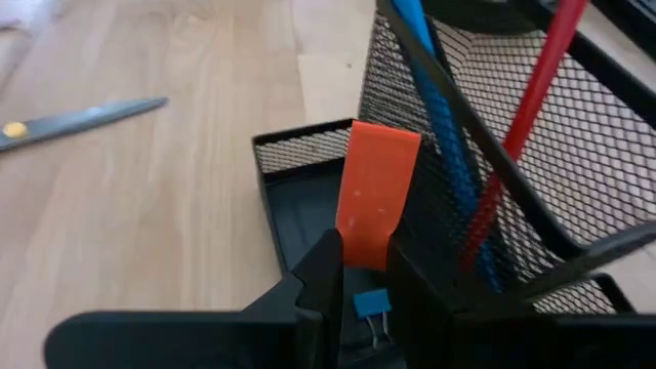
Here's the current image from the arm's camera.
Measure longest side of the flat orange-red eraser.
Answer:
4.4cm
Looking at the flat orange-red eraser, how wide is it?
Answer:
1.9cm
ok so the flat orange-red eraser and the blue clip, which one is further away from the camera in this shot
Answer:
the blue clip
